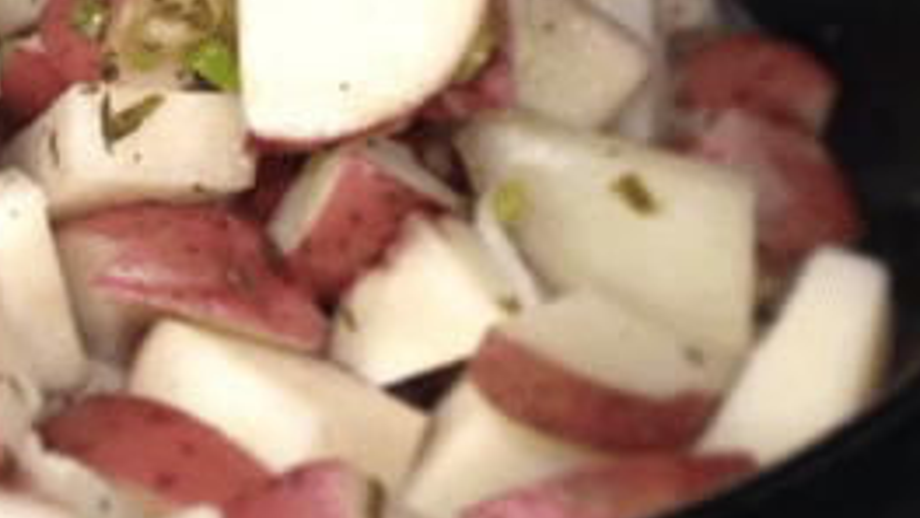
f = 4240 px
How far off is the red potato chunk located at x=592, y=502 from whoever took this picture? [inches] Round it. 22 in
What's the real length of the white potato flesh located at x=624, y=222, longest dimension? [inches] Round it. 2 in
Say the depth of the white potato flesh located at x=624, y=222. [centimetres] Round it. 59 cm
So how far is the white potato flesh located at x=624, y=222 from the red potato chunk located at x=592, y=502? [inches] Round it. 2 in
